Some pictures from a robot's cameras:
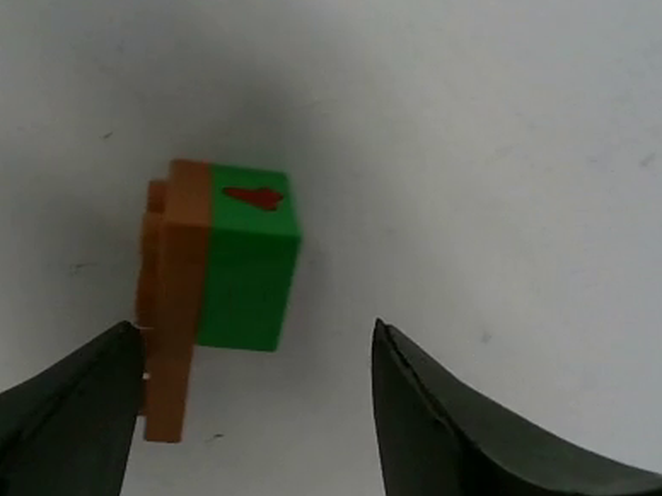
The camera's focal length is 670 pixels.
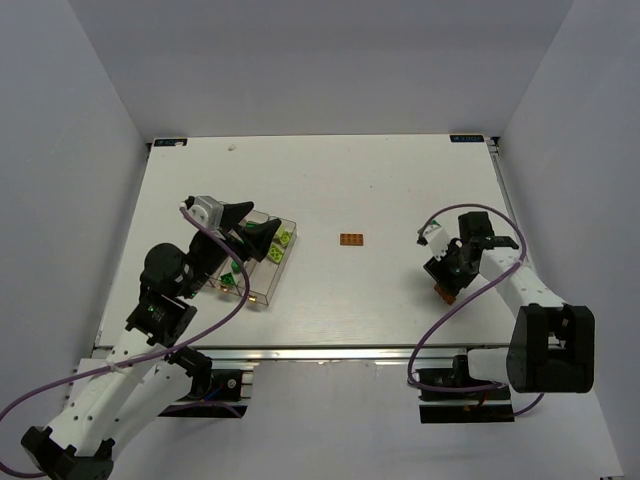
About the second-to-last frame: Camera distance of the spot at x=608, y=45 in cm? 16.2 cm
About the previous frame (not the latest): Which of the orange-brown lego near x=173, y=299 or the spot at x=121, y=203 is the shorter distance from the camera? The orange-brown lego near x=173, y=299
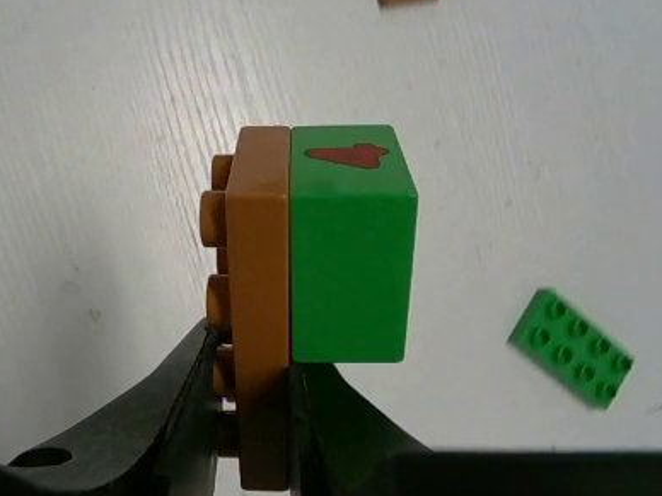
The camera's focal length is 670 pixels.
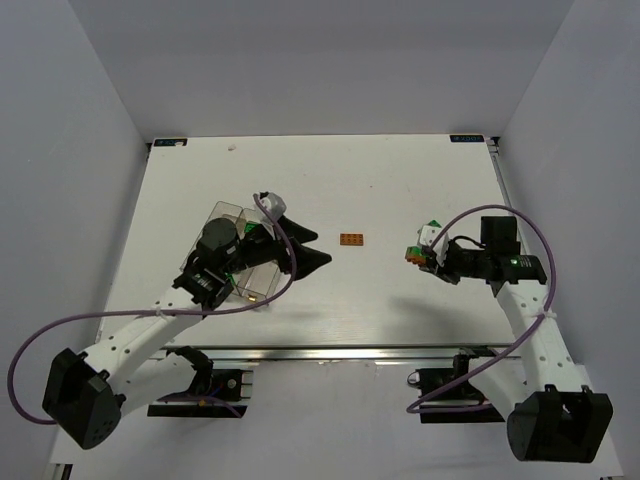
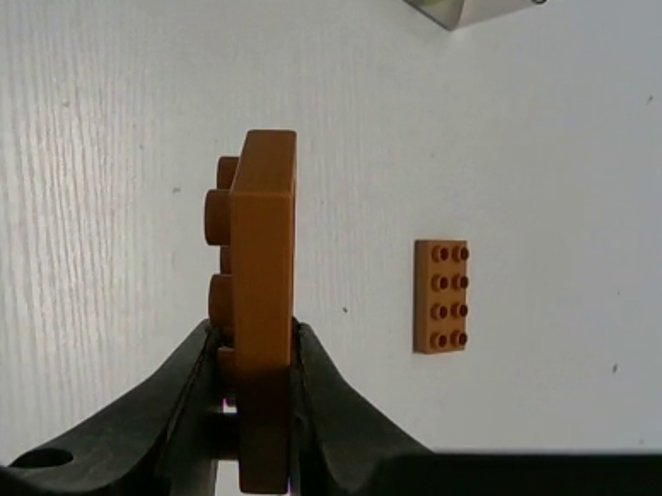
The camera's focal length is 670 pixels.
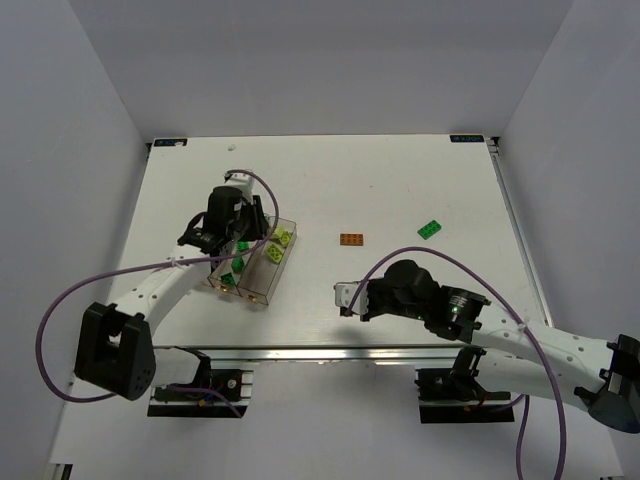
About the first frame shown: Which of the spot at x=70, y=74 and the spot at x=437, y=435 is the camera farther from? The spot at x=70, y=74
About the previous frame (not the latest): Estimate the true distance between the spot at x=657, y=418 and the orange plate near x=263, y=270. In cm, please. 52.7 cm
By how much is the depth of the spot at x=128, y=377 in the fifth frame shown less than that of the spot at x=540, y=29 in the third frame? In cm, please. 7.8 cm
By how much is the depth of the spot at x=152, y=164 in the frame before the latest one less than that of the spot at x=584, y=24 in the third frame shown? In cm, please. 8.1 cm
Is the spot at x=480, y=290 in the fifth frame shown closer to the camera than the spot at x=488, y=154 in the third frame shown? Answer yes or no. No
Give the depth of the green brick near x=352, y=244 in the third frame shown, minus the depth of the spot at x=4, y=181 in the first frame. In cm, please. -5.0 cm
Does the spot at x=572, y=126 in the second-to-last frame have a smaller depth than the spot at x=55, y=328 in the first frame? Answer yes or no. No
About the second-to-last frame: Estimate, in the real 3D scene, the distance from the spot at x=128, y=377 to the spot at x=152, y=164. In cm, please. 9.2 cm
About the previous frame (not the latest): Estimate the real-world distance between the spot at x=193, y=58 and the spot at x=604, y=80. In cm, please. 32.2 cm
